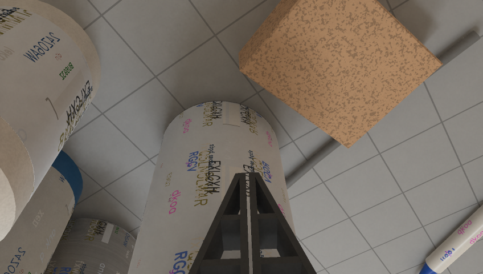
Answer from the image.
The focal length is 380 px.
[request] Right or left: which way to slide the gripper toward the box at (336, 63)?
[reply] right
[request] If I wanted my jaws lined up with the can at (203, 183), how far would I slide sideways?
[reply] left 1.6 cm
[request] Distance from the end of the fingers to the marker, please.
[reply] 21.1 cm
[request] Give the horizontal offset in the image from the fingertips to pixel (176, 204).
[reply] left 2.5 cm
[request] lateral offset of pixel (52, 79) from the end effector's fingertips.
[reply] left 7.3 cm
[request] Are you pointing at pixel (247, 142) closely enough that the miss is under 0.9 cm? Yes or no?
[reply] no
